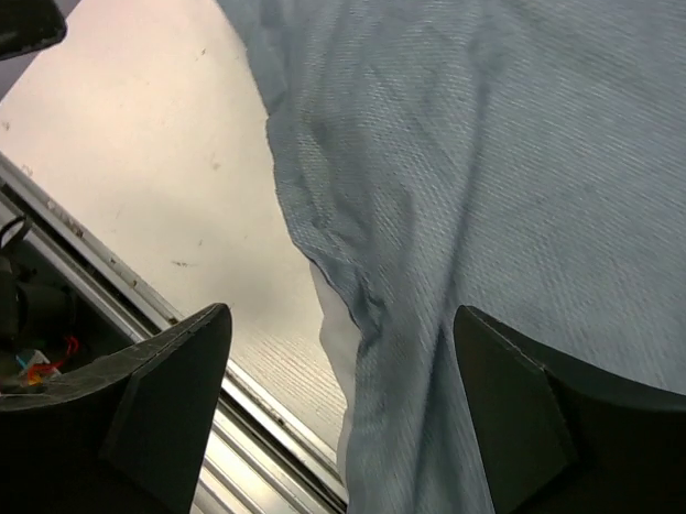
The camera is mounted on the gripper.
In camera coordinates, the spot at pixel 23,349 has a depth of 395 millimeters.
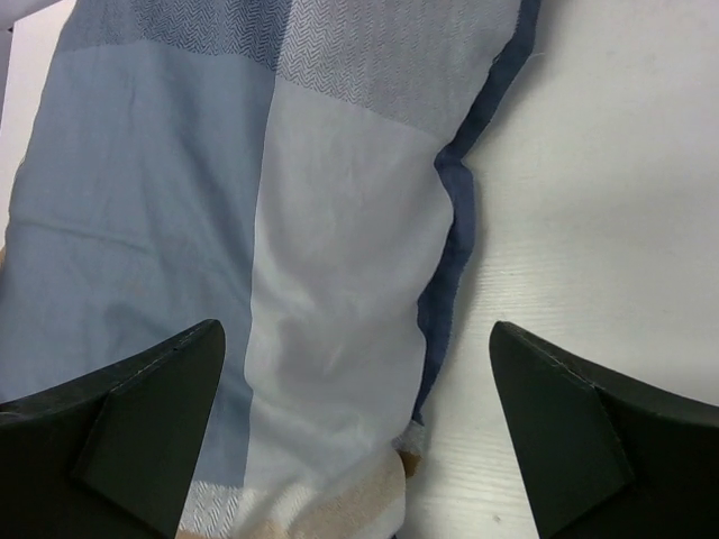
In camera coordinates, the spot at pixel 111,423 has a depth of 84 millimeters.
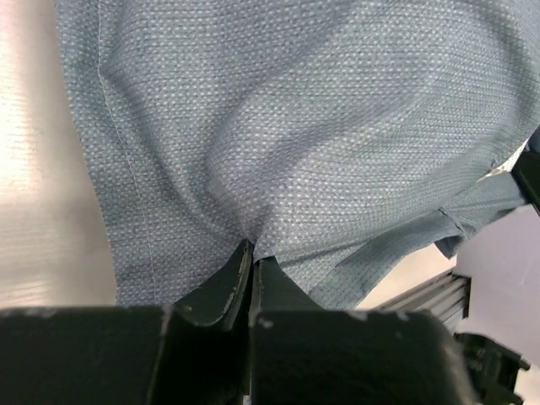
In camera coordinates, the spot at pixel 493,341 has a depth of 448 millimeters.
